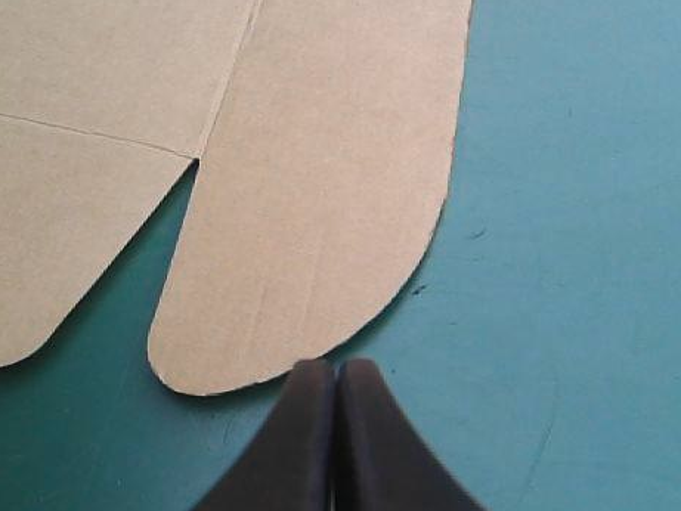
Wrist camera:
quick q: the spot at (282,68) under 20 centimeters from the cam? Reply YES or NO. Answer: NO
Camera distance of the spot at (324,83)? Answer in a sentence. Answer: The camera is separated from the spot at (324,83) by 28.8 centimeters.
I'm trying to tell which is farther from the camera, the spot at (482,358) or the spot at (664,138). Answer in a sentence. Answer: Out of the spot at (482,358) and the spot at (664,138), the one further from the camera is the spot at (664,138).
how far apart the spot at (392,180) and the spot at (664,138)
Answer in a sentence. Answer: The spot at (392,180) and the spot at (664,138) are 10.9 centimeters apart.
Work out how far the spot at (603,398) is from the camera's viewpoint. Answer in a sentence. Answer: The spot at (603,398) appears at a camera distance of 24.3 centimeters.
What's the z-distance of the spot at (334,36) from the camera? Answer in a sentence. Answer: The distance from the camera to the spot at (334,36) is 29.8 centimeters.
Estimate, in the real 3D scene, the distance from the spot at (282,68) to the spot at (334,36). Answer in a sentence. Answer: The spot at (282,68) and the spot at (334,36) are 2.7 centimeters apart.
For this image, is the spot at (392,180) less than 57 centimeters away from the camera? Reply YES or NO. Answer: YES
